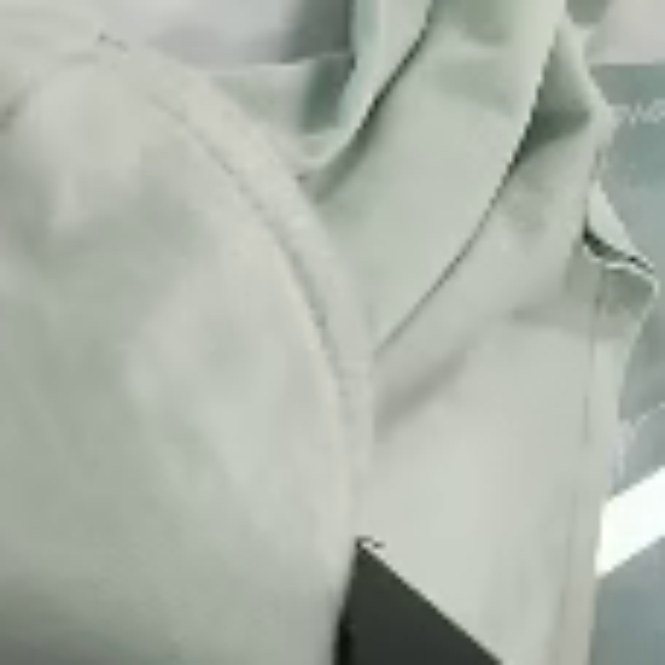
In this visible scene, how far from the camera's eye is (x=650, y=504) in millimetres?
539

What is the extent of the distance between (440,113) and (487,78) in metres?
0.020

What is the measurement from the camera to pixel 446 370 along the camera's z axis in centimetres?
41.6

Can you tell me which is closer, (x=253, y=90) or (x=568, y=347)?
(x=253, y=90)

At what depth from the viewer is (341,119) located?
365 millimetres

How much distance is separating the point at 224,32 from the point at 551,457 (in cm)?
19.0

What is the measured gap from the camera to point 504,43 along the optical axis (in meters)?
0.401

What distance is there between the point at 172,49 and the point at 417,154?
0.076m

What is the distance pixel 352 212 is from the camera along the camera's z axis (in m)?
0.365

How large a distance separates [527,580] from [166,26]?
0.725 feet

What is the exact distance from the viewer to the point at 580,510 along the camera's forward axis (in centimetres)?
48.5

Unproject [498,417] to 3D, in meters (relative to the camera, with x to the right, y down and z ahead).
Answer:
(0.052, 0.027, 0.442)

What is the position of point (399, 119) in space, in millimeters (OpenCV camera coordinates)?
(18, -58, 382)

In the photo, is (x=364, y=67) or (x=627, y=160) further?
(x=627, y=160)

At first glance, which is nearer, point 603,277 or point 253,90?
point 253,90

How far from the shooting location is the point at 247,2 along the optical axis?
365 mm

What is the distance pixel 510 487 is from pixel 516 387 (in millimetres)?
32

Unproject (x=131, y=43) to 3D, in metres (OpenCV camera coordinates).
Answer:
(-0.045, -0.065, 0.315)

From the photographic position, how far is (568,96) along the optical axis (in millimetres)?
438

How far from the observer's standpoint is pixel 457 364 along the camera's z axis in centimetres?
42.2

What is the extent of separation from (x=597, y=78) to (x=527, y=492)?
0.156 meters
